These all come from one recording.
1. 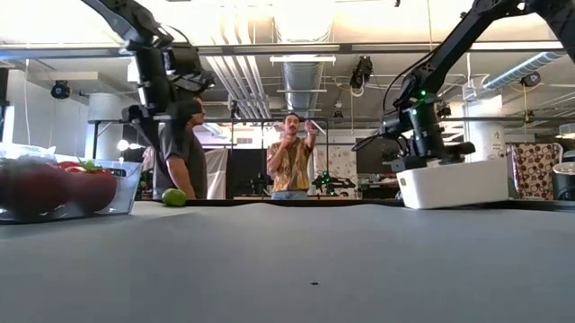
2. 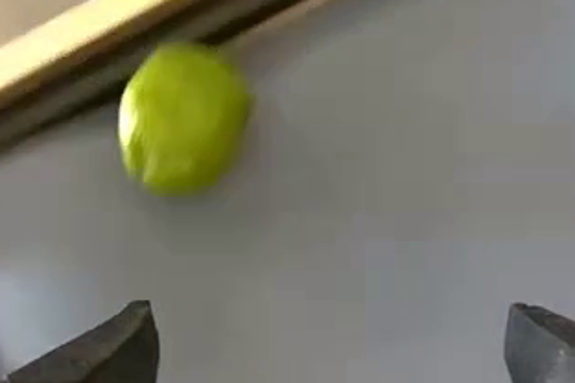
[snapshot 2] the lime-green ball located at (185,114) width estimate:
4 centimeters
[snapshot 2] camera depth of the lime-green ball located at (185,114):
20 centimeters
